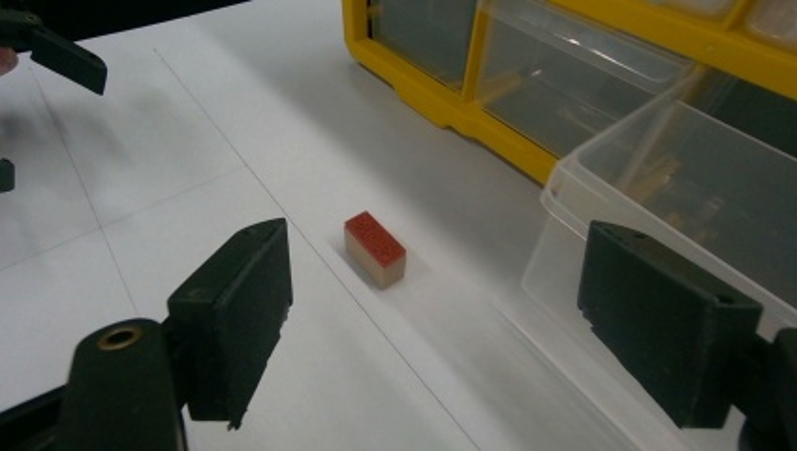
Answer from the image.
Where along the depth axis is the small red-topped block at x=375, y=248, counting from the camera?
0.205 m
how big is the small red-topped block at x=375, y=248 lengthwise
0.040 m
